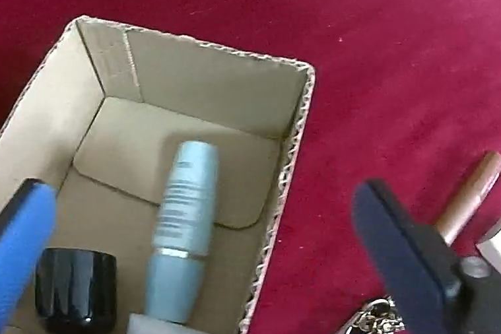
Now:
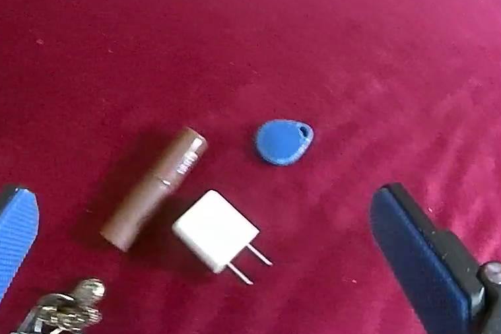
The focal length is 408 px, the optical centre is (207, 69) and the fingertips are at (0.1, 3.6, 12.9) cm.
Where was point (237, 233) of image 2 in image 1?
out of view
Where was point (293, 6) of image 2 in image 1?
out of view
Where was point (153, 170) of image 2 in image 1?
[469, 185]
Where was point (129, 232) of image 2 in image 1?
[452, 238]
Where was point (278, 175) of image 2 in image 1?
out of view
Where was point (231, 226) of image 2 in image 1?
out of view
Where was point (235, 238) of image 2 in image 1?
out of view
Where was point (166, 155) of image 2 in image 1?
[479, 173]
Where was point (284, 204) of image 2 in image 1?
out of view
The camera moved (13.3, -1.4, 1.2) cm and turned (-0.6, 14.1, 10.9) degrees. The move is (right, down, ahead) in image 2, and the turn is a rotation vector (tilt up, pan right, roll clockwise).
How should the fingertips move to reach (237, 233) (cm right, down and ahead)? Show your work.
In image 1: out of view, so can't triangulate
Depth by eye ≈ 17.6 cm
Right of the camera ≈ 1.4 cm
Down from the camera ≈ 7.5 cm
Offset = (right, down, depth) - fingertips = (1.4, 7.5, 17.6) - (0.1, 3.6, 12.9) = (1.3, 3.9, 4.7) cm
Between the fingers? no
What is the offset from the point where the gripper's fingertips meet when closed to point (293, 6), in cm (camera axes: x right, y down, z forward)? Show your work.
In image 1: out of view, so can't triangulate
Depth by eye ≈ 29.1 cm
Right of the camera ≈ 6.3 cm
Down from the camera ≈ -4.6 cm
Offset = (right, down, depth) - fingertips = (6.3, -4.6, 29.1) - (0.1, 3.6, 12.9) = (6.2, -8.2, 16.2) cm
Between the fingers? no
